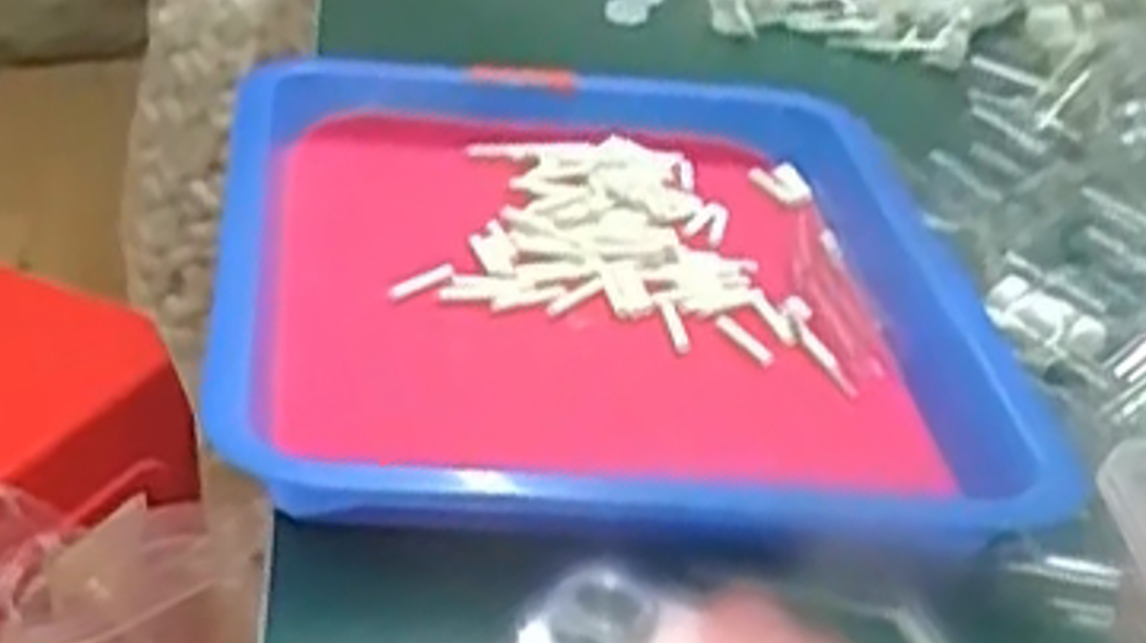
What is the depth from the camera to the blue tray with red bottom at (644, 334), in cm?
67.6
